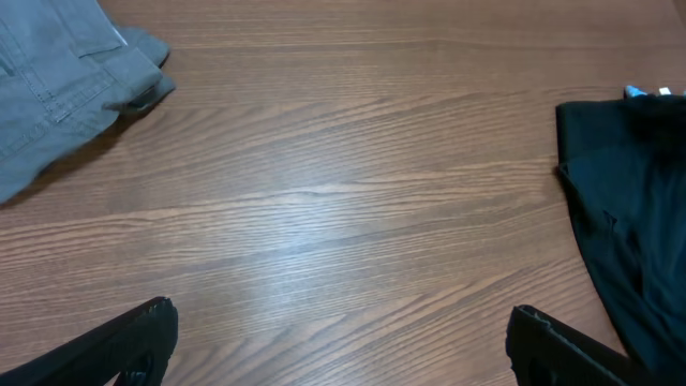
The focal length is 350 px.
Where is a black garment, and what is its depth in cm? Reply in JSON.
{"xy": [620, 135], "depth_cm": 60.5}
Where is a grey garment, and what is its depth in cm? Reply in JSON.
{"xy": [81, 75], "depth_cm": 33.5}
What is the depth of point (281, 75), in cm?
48.4
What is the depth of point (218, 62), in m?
0.465
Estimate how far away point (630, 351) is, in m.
0.508
